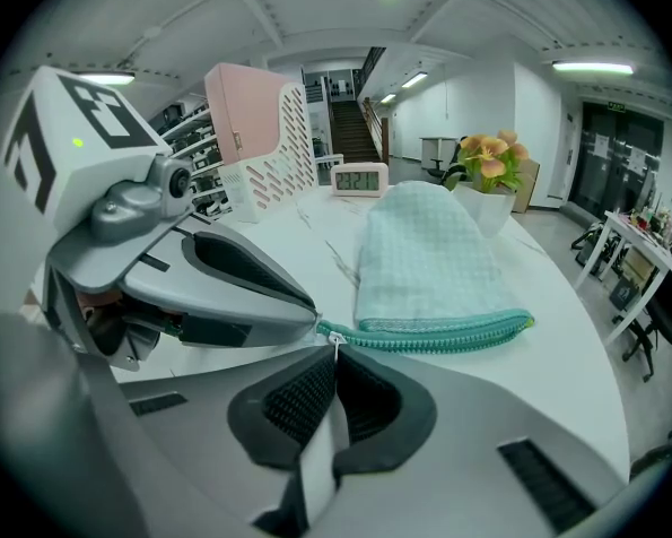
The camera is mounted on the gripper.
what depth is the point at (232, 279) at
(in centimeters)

8.1 centimeters

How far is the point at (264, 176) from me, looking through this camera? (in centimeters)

31.5 centimeters

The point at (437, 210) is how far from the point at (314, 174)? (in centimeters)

41.3 centimeters

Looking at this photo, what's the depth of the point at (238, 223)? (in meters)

0.351 meters

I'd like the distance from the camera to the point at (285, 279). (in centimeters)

11.5 centimeters

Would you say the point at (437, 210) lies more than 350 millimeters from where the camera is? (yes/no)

no

